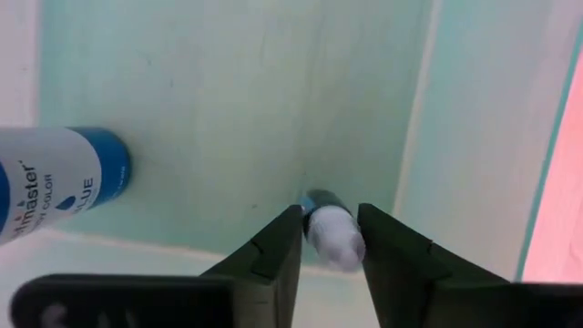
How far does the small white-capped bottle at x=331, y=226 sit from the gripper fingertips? Something like 0.7 inches.
